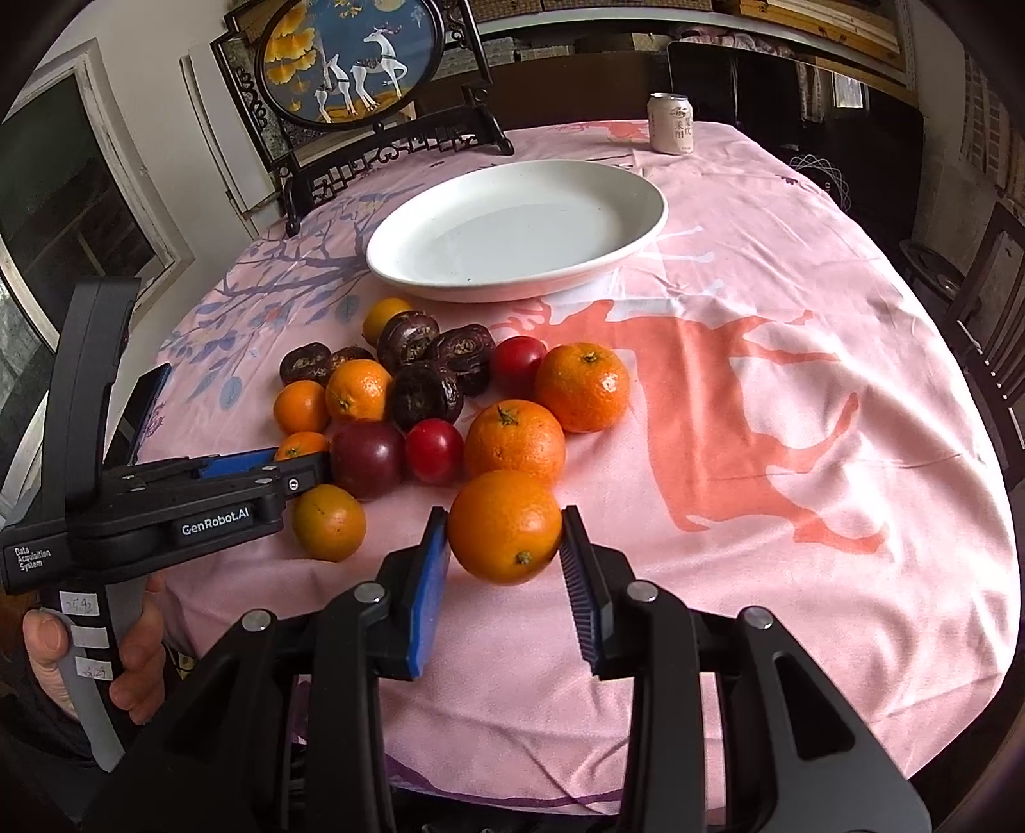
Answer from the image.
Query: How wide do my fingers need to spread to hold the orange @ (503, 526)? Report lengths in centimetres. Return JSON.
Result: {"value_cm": 3.2}
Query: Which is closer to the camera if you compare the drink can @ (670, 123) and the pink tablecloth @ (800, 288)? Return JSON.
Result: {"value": "pink tablecloth"}
